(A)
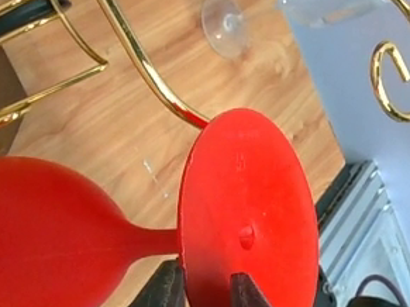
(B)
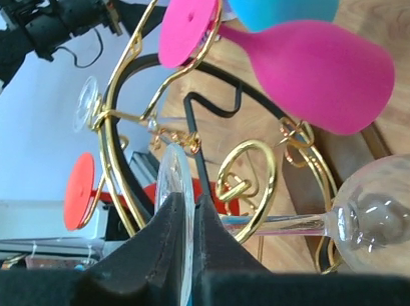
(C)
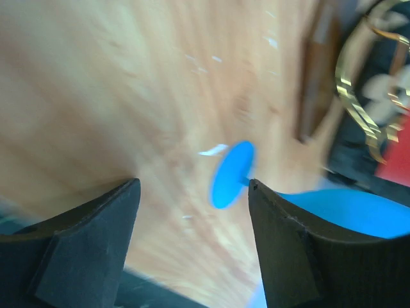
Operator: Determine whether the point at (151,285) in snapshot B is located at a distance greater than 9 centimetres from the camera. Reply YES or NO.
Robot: NO
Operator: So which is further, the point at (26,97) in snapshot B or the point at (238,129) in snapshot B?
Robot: point at (26,97) in snapshot B
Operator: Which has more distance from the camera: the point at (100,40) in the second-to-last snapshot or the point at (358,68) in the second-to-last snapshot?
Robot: point at (100,40) in the second-to-last snapshot
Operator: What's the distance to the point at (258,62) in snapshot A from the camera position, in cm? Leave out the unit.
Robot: 62.5
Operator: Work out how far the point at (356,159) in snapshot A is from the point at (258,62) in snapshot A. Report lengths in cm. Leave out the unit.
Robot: 25.9
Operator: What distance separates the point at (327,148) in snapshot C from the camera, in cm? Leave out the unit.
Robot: 59.1
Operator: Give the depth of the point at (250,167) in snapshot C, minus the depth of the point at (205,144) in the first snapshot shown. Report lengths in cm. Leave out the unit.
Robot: 12.7
